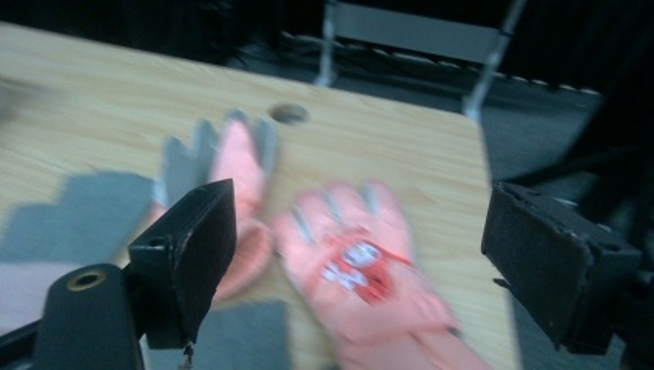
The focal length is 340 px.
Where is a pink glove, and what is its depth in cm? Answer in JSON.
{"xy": [344, 235], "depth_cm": 24.4}
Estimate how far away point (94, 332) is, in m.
0.049
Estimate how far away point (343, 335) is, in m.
0.202
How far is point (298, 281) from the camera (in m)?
0.240
